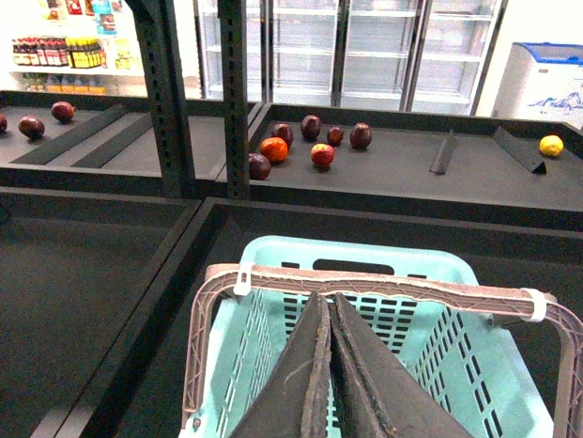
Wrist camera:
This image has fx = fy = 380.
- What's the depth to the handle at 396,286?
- 0.265 m.
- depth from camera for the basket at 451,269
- 0.471 m.
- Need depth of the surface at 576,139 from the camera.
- 1.322 m.
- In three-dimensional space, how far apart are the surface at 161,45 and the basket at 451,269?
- 0.631 m.
